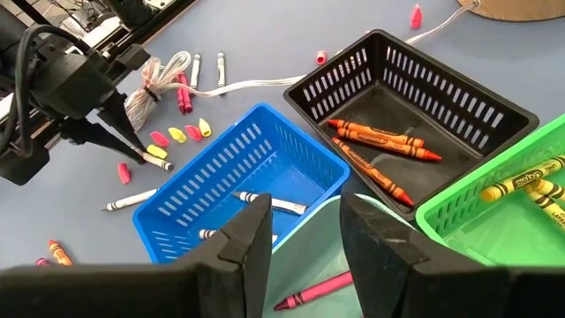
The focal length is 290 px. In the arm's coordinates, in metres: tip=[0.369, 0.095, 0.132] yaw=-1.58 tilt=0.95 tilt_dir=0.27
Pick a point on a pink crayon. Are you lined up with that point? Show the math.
Pink crayon: pixel (314, 290)
Spot straight below the gripper: (358, 267)
Gap right in the picture ≈ -0.033 m
Gap up in the picture ≈ -0.015 m
Picture right, in the arm's axes = (cos(yaw), sin(yaw)) = (cos(-1.58), sin(-1.58)) = (-0.009, -1.000)
Picture up, in the arm's axes = (-sin(yaw), cos(yaw)) = (1.000, -0.009)
Move = gap right * picture right + gap up * picture up = -0.033 * (-0.009, -1.000) + (-0.015) * (1.000, -0.009) = (-0.015, 0.033) m
Goal = tip + move = (0.369, 0.095) + (-0.015, 0.033) = (0.354, 0.128) m
Distance to move = sqrt((-0.015)^2 + 0.033^2) = 0.036 m
Lined up (within 0.02 m)? 0.036 >= 0.02, so no
